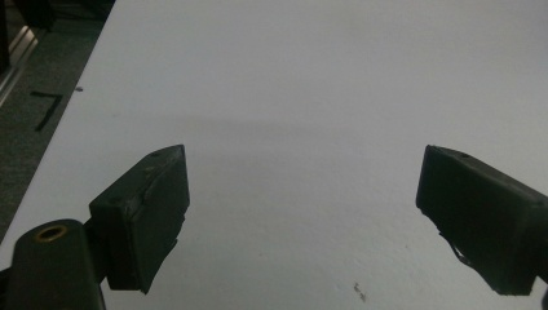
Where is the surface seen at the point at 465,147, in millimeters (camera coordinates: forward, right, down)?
(192, 134, -5)

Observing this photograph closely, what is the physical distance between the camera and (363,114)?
19.3 cm

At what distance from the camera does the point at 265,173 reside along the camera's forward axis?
15.0cm

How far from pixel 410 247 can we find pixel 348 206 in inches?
1.43

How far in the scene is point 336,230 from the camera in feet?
0.455

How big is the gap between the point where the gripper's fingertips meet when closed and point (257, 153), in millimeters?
49

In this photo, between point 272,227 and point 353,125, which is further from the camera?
point 353,125

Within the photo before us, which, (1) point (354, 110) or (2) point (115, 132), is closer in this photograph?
(2) point (115, 132)

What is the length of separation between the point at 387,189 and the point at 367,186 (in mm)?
12

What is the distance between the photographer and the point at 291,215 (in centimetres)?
13.9

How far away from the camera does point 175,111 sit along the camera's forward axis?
164mm

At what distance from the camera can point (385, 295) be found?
12.5 centimetres

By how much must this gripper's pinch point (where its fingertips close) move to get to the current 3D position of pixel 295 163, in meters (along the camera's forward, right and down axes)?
(0.045, 0.002, -0.002)

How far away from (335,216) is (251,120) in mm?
74

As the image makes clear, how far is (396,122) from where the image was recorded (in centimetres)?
19.4

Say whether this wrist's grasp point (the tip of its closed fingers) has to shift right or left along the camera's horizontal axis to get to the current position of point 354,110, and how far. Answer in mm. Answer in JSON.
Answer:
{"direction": "right", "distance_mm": 46}

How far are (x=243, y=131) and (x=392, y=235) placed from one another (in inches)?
3.87

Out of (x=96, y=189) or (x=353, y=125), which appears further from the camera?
(x=353, y=125)

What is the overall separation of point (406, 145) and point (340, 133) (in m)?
0.045

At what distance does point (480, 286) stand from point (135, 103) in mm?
205

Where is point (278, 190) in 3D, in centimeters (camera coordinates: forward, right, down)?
(14.6, 0.3, 1.9)

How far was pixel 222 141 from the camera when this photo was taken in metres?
0.158

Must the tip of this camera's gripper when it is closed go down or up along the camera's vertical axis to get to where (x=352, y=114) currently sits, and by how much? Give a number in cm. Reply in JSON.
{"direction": "up", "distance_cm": 3.4}

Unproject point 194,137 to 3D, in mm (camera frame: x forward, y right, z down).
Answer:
(156, -44, -9)

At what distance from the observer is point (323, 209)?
14.4 cm
